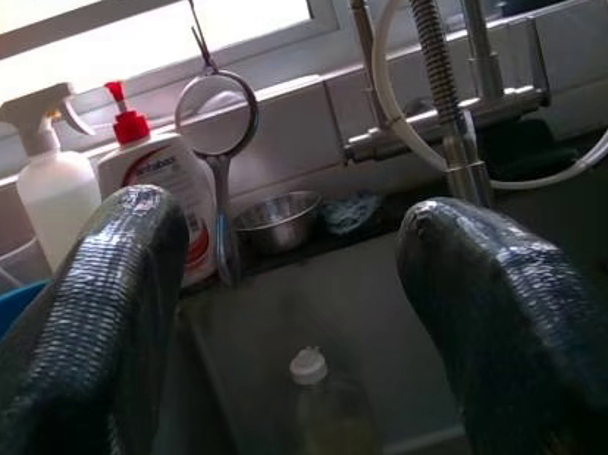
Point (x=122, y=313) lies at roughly 6.4cm from the camera.
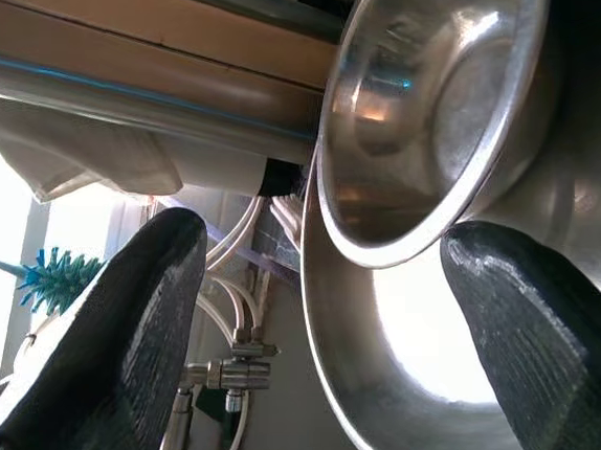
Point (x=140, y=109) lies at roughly 27.2cm from the camera.
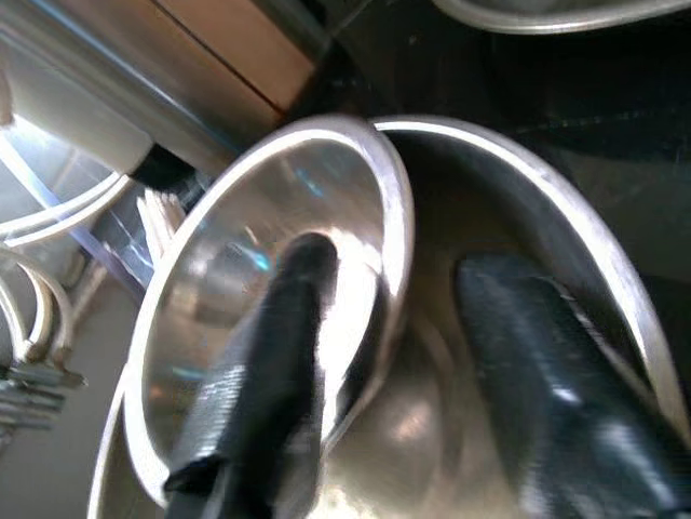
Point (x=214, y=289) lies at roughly 17.3cm from the camera.
